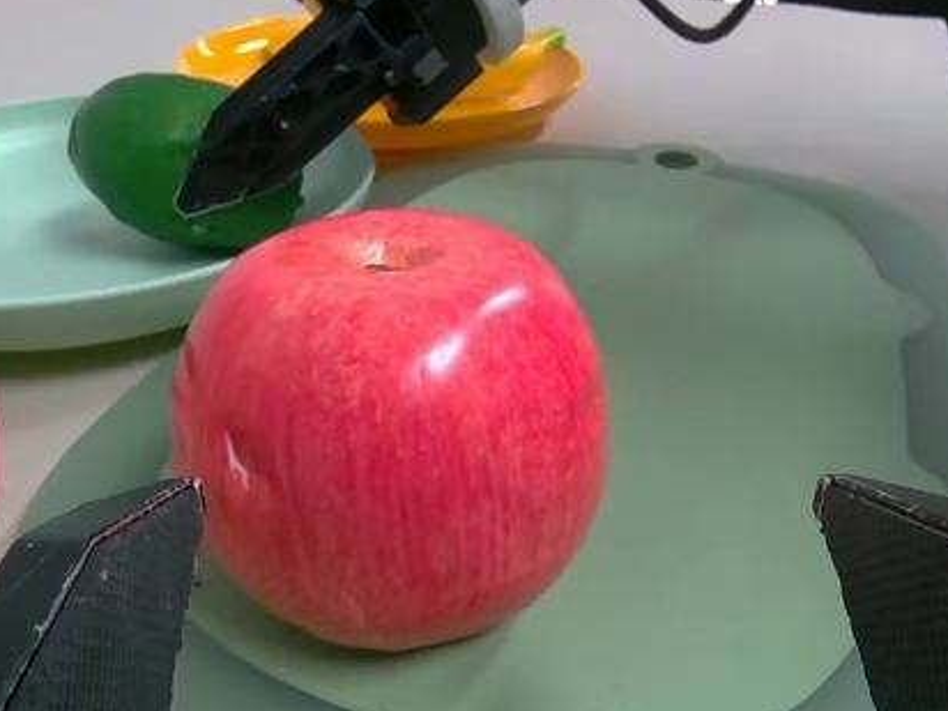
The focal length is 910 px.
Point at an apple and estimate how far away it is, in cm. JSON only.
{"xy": [392, 424], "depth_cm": 13.2}
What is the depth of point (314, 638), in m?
0.169
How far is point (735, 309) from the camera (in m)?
0.272
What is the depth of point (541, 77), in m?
0.435
